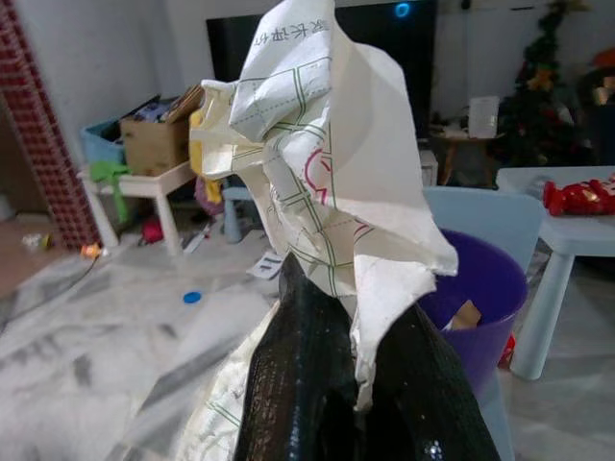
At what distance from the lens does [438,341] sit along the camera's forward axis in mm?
63

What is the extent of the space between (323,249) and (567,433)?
1.164 meters

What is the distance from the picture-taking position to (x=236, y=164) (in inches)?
3.75

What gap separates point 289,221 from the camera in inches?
2.79

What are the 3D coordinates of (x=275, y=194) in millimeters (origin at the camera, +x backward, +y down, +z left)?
(-73, -6, 6)

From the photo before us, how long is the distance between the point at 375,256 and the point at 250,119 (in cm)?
3.7

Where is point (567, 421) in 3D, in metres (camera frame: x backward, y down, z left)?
(-0.960, 0.474, -0.635)

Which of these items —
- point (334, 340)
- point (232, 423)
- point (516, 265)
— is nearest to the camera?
point (334, 340)

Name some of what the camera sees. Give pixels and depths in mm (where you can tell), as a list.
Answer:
- bin [480,288]
- crumpled white printed paper [327,162]: 68 mm

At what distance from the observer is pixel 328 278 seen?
0.229ft

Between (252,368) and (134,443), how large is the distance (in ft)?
3.803

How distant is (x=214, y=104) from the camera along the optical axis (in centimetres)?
9.6

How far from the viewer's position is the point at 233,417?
99 mm

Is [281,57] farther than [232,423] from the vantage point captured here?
No

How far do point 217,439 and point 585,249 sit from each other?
3.410 feet

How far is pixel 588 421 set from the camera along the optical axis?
3.139ft

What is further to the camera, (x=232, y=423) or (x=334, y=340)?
(x=232, y=423)

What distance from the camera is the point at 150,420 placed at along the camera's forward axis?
105.1cm
